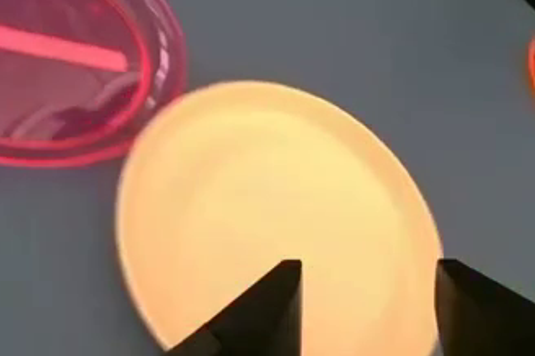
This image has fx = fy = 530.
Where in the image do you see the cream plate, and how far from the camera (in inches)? (273,239), 11.5 in
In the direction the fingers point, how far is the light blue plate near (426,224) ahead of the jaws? I don't see any light blue plate in this image.
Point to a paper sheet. I can't answer that: there isn't a paper sheet in the photo.
